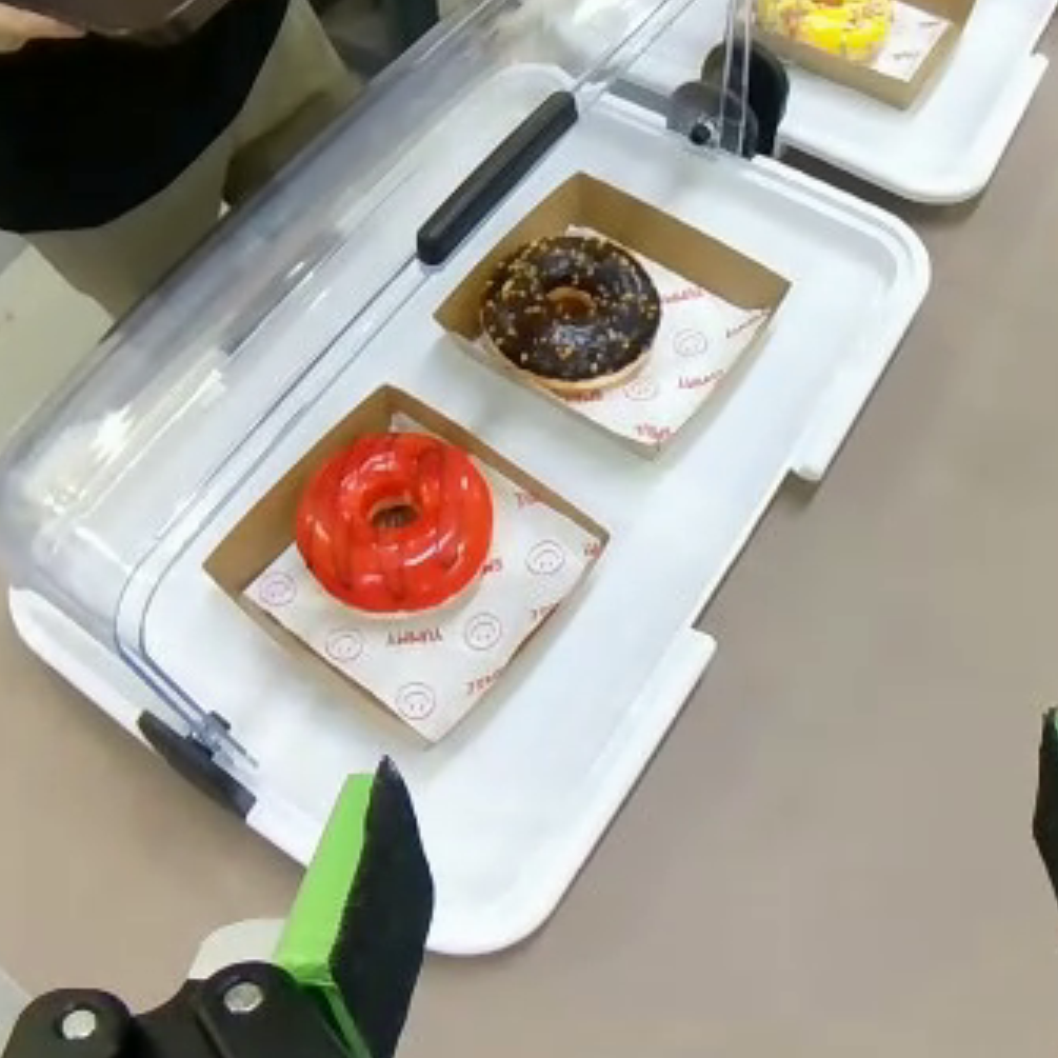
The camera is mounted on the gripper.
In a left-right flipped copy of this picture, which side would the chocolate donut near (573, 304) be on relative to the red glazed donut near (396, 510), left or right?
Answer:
left
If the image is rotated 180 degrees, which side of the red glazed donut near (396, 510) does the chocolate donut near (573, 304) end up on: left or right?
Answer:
left
